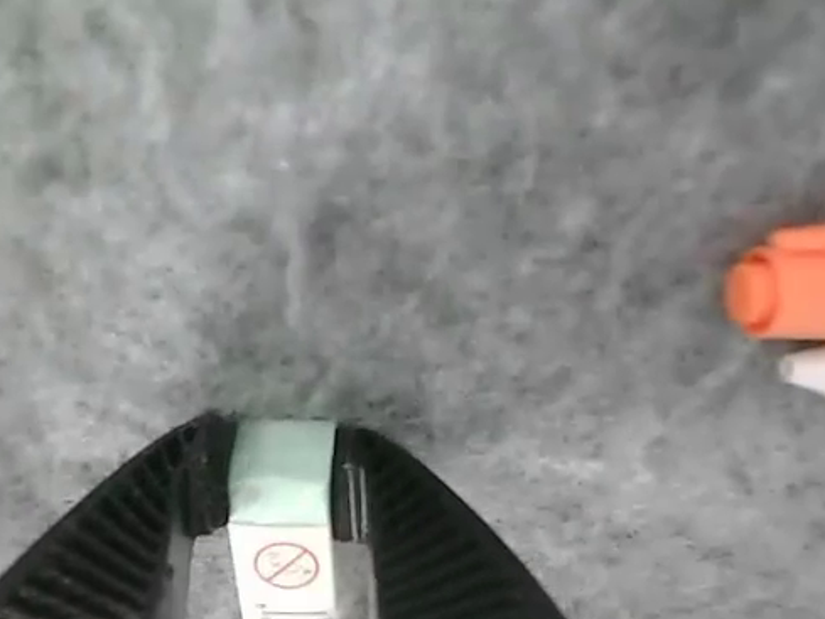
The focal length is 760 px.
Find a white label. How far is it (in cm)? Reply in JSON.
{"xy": [287, 608], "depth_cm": 12.3}
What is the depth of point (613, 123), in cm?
9.1
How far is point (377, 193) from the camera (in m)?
0.097
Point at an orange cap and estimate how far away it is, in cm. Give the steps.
Position in the image: (788, 285)
Opposite edges: (785, 228), (785, 339)
Apparent size = 339 - 228 = 111 px
True size ≈ 1.4 cm
Depth = focal length × true size / apparent size = 760 × 1.4 / 111 = 9.6 cm
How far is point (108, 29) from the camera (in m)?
0.087
